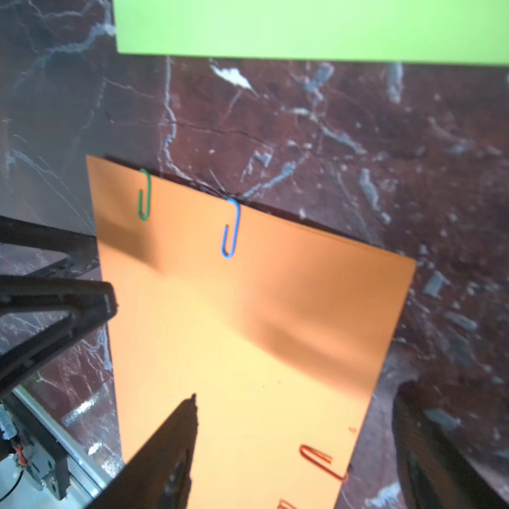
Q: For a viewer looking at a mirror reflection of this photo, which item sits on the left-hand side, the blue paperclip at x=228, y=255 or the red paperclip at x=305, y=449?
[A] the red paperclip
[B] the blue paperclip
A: A
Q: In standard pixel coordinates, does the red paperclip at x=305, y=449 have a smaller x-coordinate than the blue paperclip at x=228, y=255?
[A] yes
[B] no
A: B
